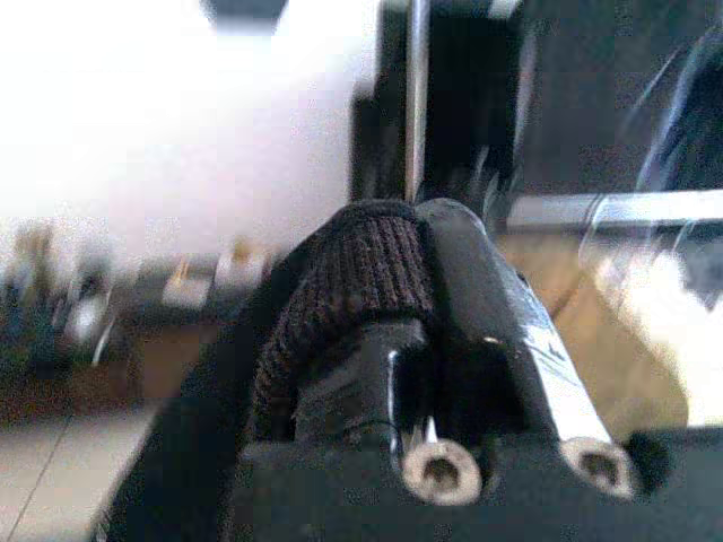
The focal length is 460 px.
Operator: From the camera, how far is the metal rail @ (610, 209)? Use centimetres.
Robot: About 84.6 centimetres from the camera.
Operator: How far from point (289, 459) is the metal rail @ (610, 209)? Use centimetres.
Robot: My estimate is 93.1 centimetres.
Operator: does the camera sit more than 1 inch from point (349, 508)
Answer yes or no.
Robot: yes
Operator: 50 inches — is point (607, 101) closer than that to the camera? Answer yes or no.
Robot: yes
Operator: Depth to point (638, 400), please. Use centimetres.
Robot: The depth is 60.6 centimetres.
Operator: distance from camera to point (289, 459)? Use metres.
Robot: Roughly 0.061 metres.
